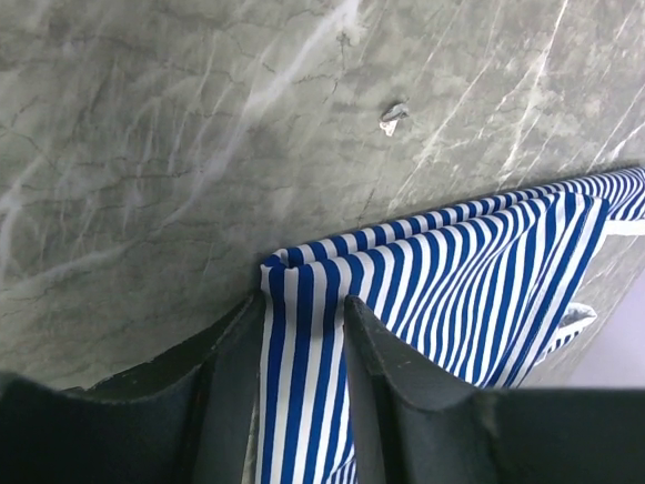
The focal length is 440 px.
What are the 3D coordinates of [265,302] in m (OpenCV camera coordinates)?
(-0.019, 0.021, 0.149)

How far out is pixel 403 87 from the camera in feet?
0.476

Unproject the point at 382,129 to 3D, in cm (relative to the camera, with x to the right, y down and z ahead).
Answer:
(2.0, -3.8, 14.9)

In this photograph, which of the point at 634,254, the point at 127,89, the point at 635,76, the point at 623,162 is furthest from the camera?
the point at 634,254

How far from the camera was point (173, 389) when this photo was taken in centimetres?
6.7

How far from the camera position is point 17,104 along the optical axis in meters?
0.084

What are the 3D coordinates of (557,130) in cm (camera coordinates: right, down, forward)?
(12.4, -5.9, 22.9)

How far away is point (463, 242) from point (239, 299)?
102 mm

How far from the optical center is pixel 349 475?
243 millimetres

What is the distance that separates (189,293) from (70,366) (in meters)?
0.038

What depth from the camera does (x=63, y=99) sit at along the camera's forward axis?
8.8cm

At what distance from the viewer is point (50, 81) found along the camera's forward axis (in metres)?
0.085

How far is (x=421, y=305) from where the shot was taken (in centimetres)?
19.7

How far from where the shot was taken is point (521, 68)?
181 mm

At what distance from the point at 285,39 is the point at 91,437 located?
0.325ft

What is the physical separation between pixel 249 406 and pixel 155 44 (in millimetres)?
98

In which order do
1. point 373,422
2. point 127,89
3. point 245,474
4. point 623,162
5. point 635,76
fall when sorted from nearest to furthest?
point 373,422 < point 127,89 < point 245,474 < point 635,76 < point 623,162

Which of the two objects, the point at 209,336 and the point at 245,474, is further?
the point at 245,474

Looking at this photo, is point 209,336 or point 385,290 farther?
point 385,290

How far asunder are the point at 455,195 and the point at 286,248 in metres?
0.091

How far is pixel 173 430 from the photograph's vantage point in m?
0.063

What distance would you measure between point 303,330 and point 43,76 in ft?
0.356

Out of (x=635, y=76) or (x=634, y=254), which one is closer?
(x=635, y=76)
